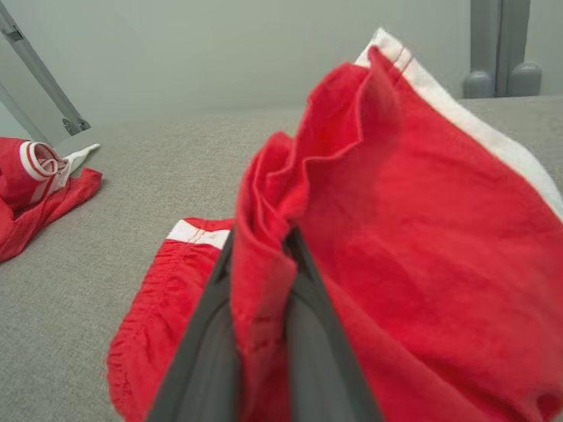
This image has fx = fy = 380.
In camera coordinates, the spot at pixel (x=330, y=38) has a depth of 57.1 cm.
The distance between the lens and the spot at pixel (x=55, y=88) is 83.8 cm.
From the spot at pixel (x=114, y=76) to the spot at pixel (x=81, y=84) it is 11.6 cm.
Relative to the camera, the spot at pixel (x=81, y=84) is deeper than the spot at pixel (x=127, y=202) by 49.0 cm.
